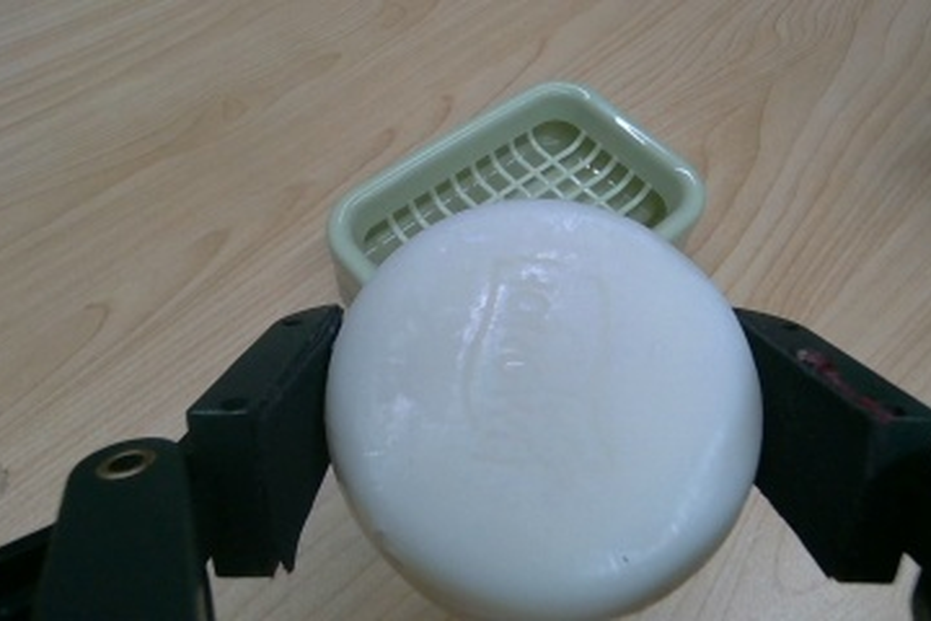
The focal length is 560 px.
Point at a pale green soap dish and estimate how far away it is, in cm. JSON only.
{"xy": [523, 169], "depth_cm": 22.1}
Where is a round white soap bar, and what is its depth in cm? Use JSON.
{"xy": [541, 404], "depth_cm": 7.3}
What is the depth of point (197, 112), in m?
0.25
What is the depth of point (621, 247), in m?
0.08
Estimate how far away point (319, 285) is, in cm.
21.1
